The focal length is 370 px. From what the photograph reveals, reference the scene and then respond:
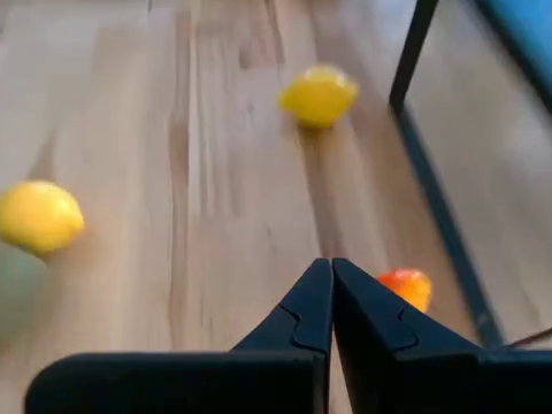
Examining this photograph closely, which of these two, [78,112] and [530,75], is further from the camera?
[78,112]

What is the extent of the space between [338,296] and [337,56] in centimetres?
31.6

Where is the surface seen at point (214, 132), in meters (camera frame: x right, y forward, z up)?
(-0.049, 0.303, 0.060)

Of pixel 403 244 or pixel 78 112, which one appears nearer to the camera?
pixel 403 244

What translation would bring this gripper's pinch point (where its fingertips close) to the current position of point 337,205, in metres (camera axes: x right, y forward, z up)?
(0.027, 0.159, 0.020)

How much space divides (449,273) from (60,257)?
0.833 ft

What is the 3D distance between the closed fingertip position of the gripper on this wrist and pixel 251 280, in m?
0.138

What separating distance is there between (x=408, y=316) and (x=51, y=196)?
23.1cm

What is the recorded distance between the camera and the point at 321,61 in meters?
0.347

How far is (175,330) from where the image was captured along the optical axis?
22.4cm

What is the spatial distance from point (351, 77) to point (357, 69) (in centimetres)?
1.3

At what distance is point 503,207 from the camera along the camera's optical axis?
0.860ft

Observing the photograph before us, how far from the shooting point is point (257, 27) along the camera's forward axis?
1.231 feet

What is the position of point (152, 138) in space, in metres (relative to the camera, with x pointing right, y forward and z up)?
(-0.097, 0.301, 0.054)

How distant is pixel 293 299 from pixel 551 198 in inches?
10.98

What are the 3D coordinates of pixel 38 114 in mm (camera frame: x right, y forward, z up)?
(-194, 317, 76)

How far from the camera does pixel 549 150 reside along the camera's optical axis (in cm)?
28.9

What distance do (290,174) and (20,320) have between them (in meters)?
0.187

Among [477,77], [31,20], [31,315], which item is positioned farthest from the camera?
[31,20]

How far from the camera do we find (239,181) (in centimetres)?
27.9

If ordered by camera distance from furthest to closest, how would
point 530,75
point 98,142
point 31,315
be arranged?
point 98,142
point 31,315
point 530,75

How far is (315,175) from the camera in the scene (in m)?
0.280

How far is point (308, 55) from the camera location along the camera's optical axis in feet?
1.155

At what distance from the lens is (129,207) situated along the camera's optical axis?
26.9 centimetres

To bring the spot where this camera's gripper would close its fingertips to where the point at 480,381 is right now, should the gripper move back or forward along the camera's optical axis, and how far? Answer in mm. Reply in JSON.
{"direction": "back", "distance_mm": 74}

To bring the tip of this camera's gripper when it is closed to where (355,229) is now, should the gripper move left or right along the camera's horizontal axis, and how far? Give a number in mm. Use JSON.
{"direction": "right", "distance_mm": 38}

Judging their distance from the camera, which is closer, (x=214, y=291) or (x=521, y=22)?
(x=521, y=22)
